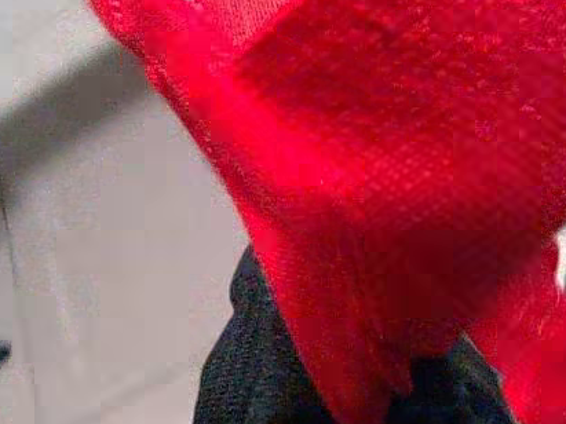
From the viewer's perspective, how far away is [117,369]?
3.050ft

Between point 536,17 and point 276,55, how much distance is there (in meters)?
0.024

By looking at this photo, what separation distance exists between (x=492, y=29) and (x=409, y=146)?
0.013 meters

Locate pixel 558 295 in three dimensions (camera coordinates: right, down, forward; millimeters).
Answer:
(58, 18, 117)

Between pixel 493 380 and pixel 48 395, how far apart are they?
3.360 ft

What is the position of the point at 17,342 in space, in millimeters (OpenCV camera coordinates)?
(-487, 238, 1007)

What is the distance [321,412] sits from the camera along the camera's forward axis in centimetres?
6.1

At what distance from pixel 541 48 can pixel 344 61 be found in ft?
0.060

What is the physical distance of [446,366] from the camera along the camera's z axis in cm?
6.1

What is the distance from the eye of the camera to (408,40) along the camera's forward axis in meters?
0.050

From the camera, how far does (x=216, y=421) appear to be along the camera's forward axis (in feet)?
0.222

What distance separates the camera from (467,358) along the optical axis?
6.3 cm

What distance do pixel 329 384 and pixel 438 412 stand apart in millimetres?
12

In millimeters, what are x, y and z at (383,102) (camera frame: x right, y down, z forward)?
(9, -10, 51)

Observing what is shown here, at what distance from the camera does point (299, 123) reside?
0.052 metres

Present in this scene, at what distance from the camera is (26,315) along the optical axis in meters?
1.024

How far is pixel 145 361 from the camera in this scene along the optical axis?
0.920 metres
